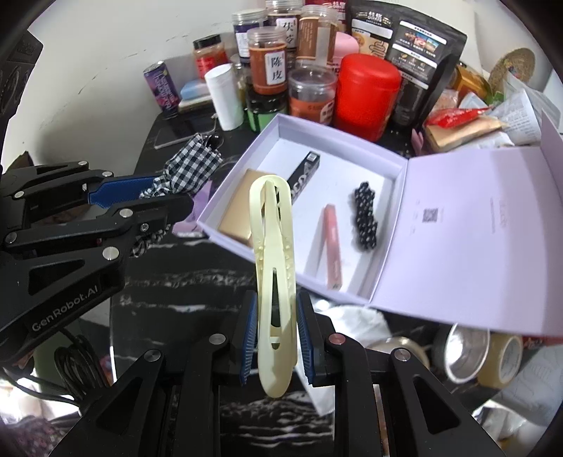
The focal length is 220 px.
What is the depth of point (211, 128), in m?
0.38
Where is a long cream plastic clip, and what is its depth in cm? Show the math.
Pixel: (272, 232)
Edge pixels: (257, 287), (295, 284)
Size in the image = √((295 − 257)² + (287 − 284)²) = 38 px
Actual size ≈ 2.0 cm
Depth = focal length × actual size ÷ size in the image = 220 × 2.0 ÷ 38 = 11.6 cm
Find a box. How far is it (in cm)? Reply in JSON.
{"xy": [450, 233], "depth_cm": 16.5}
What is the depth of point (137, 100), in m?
0.40
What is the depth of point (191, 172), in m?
0.12
